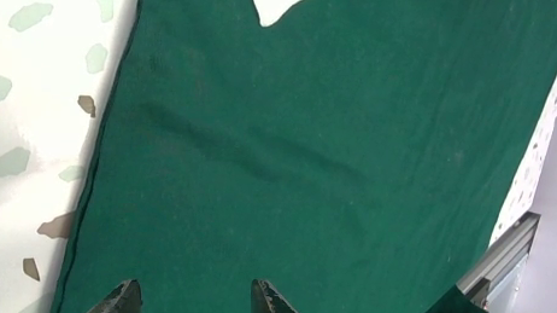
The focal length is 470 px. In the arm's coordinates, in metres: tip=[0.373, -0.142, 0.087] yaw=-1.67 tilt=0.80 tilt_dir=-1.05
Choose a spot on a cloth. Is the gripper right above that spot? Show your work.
Cloth: pixel (328, 154)
Where the gripper would land: (94, 214)
Error right in the picture ≈ 0.164 m
Error up in the picture ≈ -0.007 m (measured in the arm's xy plane; from this camera angle, the point appears above the landing spot)
Picture right, in the arm's axes = (cos(yaw), sin(yaw)) = (cos(-1.67), sin(-1.67)) = (-0.099, -0.995)
Picture up, in the arm's axes = (-sin(yaw), cos(yaw)) = (0.995, -0.099)
Move = error right * picture right + error up * picture up = 0.164 * (-0.099, -0.995) + (-0.007) * (0.995, -0.099) = (-0.023, -0.162) m
Target = tip + move = (0.373, -0.142) + (-0.023, -0.162) = (0.350, -0.304) m
Length of the move = sqrt((-0.023)^2 + (-0.162)^2) = 0.164 m
Lined up (within 0.02 m)? 0.164 >= 0.02, so no
